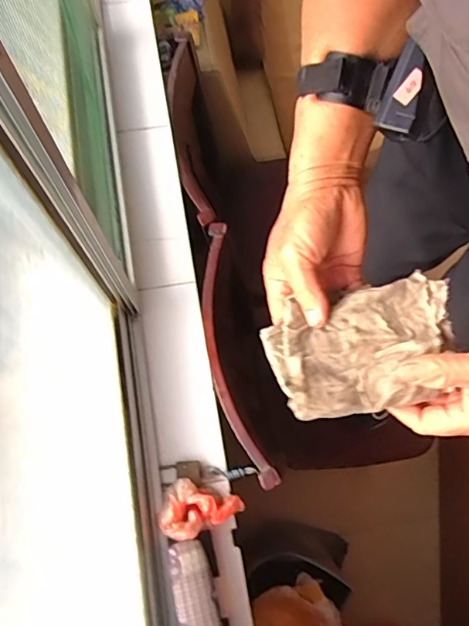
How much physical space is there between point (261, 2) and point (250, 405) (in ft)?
4.06

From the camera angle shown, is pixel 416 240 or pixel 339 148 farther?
pixel 416 240

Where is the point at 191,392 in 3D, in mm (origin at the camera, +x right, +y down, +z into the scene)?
(-71, 130, 808)

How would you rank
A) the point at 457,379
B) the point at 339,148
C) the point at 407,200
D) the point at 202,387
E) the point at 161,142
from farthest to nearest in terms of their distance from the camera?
the point at 161,142
the point at 202,387
the point at 407,200
the point at 339,148
the point at 457,379

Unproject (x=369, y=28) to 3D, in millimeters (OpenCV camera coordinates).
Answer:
(101, -213, 382)

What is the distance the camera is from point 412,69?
14.81 inches

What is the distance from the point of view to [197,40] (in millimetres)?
1132

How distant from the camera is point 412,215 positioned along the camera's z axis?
2.158ft

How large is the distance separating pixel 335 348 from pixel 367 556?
121.3 cm

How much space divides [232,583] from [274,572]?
46.2 centimetres

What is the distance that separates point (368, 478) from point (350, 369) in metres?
1.20

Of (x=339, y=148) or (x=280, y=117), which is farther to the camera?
(x=280, y=117)

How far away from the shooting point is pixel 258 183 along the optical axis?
1432 millimetres

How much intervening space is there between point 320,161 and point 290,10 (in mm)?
1461

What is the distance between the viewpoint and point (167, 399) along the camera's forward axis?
0.80 meters

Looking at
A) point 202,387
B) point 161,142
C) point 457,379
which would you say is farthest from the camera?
point 161,142

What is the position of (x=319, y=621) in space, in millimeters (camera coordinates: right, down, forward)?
(175, 638, 1015)

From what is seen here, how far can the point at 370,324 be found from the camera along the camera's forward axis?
416 millimetres

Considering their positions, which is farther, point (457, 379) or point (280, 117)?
point (280, 117)

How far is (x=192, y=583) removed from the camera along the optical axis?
629 mm

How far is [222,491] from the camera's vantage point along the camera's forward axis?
0.72 meters

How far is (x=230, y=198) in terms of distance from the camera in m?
1.37

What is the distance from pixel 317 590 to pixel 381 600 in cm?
38.3
